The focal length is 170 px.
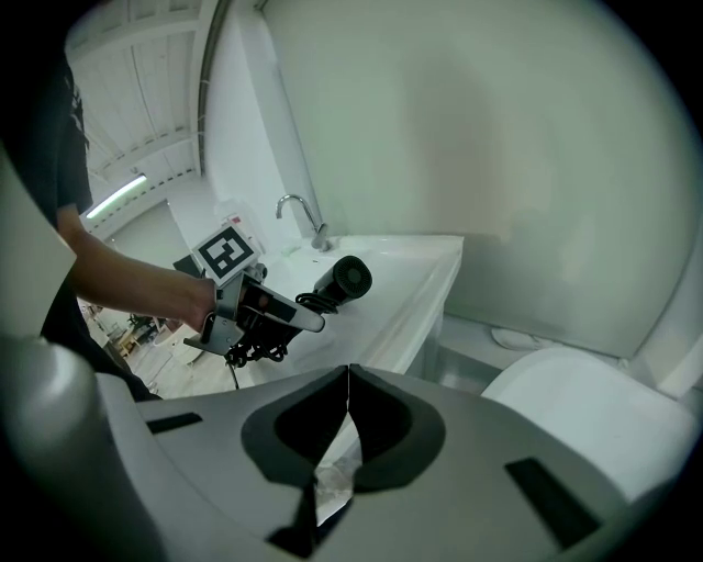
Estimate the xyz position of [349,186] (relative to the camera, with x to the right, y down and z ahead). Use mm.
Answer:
(-10, -400, 643)

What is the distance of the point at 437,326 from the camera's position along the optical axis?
1.697 ft

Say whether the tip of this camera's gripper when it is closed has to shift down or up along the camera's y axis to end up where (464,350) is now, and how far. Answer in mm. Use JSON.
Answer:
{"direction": "down", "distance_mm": 189}

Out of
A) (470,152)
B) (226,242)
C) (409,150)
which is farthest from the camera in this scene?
(409,150)

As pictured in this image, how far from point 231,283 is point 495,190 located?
59.3cm

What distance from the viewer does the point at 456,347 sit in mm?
508

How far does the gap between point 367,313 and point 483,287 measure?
1.475 ft

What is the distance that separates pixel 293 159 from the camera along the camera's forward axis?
69.6 centimetres

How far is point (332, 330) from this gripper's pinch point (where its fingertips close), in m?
0.199

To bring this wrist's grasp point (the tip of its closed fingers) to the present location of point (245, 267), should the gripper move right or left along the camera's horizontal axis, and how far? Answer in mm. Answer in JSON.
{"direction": "left", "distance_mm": 119}

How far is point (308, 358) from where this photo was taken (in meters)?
0.257

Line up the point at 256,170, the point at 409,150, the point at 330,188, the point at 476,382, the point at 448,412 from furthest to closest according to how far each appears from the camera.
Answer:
the point at 256,170 → the point at 330,188 → the point at 476,382 → the point at 409,150 → the point at 448,412

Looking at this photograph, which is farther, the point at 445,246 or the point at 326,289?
the point at 445,246

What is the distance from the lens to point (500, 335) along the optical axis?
1.530 ft

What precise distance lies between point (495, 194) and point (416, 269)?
0.307 metres

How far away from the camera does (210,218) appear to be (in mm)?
2865

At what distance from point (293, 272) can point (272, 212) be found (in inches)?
19.03

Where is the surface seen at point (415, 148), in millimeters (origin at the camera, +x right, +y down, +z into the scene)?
(191, -399, 405)

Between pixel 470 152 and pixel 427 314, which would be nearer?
pixel 427 314

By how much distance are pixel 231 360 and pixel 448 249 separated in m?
0.490

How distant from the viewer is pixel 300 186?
761mm

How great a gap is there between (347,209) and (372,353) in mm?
663

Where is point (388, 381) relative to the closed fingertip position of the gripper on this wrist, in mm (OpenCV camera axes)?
(27, 2, -24)

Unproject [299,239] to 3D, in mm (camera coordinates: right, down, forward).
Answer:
(-284, -222, 856)

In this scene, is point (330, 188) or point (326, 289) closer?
point (326, 289)

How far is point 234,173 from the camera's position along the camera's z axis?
111.1 centimetres

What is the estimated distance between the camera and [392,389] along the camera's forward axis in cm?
7.3
